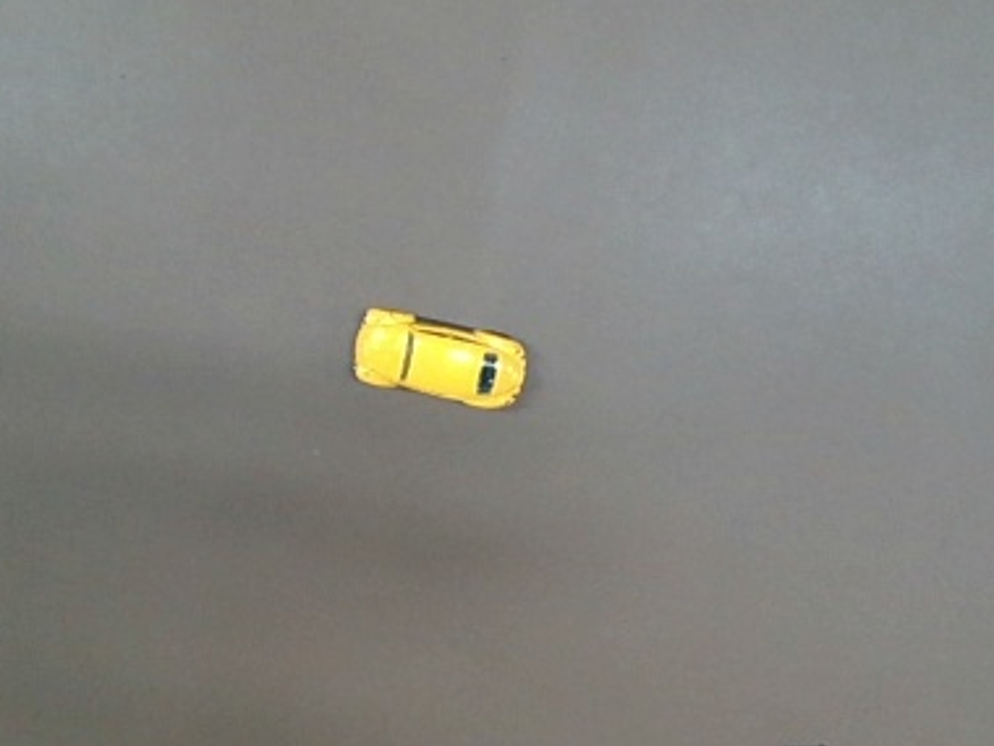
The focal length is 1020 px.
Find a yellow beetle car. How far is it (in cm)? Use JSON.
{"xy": [404, 352], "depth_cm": 60.4}
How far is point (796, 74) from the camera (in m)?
0.603
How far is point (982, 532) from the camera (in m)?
0.630
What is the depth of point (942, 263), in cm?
61.1
